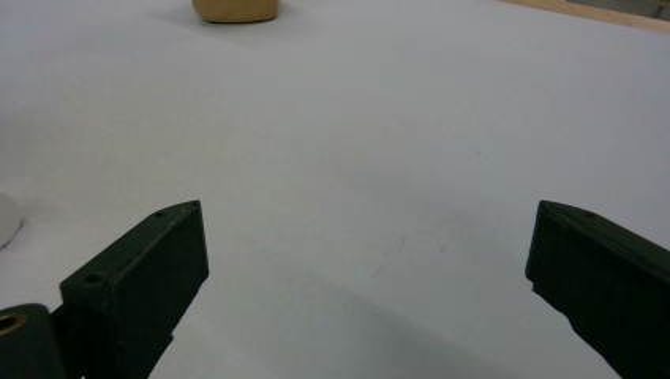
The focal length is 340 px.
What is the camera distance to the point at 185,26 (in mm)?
308

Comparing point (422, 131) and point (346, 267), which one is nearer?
point (346, 267)

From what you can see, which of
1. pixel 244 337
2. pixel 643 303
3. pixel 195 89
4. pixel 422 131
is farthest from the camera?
pixel 195 89

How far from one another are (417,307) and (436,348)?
0.056 ft

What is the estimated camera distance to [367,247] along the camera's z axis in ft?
0.532

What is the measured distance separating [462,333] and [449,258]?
34mm

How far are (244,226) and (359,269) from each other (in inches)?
2.37

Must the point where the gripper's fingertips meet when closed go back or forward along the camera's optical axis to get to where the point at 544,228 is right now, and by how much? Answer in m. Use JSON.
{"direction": "back", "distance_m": 0.029}

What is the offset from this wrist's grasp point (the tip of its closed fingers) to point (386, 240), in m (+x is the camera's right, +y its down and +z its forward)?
(0.016, 0.018, 0.052)

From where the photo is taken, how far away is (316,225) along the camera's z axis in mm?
170

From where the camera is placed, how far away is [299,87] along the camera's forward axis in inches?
9.70

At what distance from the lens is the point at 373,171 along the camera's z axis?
7.63 inches

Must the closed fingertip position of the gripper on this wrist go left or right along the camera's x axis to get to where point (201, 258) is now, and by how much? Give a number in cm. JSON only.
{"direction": "left", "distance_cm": 4.1}

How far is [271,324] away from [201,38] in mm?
255

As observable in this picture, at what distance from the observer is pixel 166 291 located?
7.0 centimetres

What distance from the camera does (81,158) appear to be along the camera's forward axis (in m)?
0.199

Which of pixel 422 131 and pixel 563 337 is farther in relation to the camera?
pixel 422 131

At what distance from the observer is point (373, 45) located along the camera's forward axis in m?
0.287

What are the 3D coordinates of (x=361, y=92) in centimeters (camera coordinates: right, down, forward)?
(1.9, -6.8, 24.3)

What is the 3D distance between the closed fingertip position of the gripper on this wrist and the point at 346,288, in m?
0.052

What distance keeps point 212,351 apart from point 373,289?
69 millimetres

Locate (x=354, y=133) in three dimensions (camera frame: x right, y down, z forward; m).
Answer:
(0.013, -0.035, 0.215)

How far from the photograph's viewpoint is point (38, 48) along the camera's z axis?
282mm

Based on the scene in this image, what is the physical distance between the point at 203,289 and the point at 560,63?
30.2cm

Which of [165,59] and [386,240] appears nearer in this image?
[386,240]

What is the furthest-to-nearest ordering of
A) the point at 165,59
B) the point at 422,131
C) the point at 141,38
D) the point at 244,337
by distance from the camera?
the point at 141,38 → the point at 165,59 → the point at 422,131 → the point at 244,337

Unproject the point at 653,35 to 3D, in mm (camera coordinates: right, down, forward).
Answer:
(281, -135, 302)
